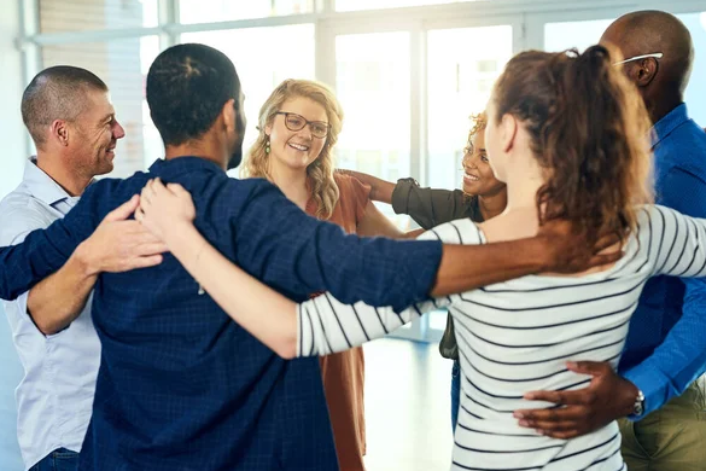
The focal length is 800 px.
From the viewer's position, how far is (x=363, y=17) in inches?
272

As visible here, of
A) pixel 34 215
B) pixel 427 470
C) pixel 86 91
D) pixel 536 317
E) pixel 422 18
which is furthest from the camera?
pixel 422 18

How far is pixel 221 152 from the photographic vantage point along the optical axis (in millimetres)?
1465

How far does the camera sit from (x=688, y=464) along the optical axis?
1911mm

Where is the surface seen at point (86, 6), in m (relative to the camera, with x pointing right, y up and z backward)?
(-3.11, 2.66, -9.35)

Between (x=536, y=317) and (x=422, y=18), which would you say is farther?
(x=422, y=18)

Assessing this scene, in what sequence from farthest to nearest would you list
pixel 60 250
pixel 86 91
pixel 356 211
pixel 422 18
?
pixel 422 18 > pixel 356 211 > pixel 86 91 > pixel 60 250

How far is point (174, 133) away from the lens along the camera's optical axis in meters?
1.42

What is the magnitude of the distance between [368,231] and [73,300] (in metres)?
1.54

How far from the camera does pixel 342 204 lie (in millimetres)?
2902

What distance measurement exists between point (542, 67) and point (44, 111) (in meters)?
1.62

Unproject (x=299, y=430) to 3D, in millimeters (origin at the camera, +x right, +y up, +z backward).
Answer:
(-94, -344, -1419)

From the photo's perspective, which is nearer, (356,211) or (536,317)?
(536,317)

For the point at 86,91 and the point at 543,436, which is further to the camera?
the point at 86,91

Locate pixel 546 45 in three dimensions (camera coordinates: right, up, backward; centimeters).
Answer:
(148, 145, -615)

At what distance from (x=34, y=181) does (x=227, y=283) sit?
3.67 feet

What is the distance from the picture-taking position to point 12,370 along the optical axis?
235 inches

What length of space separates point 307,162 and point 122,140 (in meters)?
6.80

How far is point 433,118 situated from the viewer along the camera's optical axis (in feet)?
22.3

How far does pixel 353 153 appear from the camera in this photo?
739 cm

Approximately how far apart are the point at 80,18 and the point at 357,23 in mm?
4122

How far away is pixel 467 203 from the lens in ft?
8.81

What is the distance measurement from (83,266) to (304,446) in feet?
1.69
